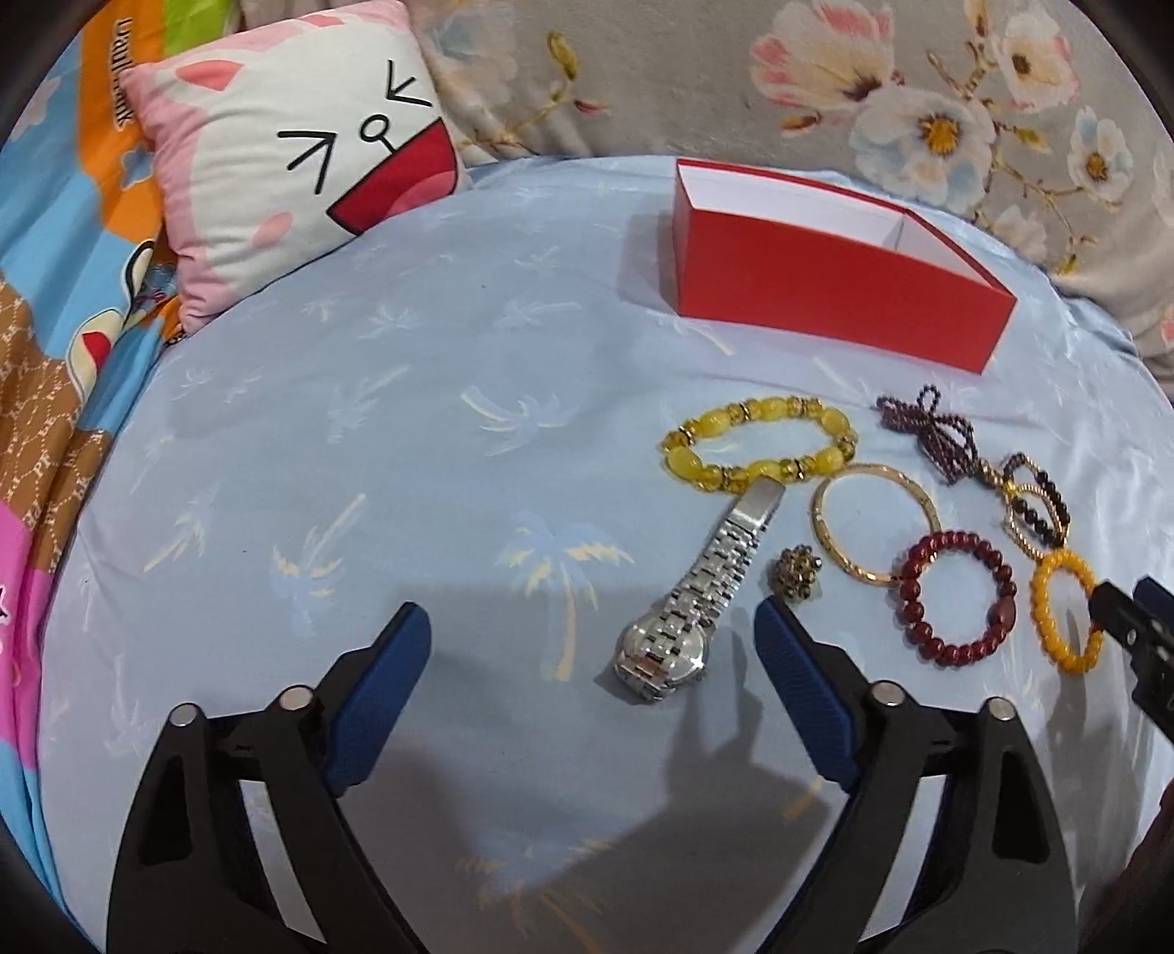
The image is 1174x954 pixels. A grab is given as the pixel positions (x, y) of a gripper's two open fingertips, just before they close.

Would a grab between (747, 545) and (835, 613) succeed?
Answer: No

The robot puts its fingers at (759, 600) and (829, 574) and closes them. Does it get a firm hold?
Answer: Yes

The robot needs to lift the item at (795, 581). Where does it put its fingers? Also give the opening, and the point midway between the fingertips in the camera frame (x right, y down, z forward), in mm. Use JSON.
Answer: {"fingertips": [[782, 660], [799, 511]], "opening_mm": 57, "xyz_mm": [66, 33, 132]}

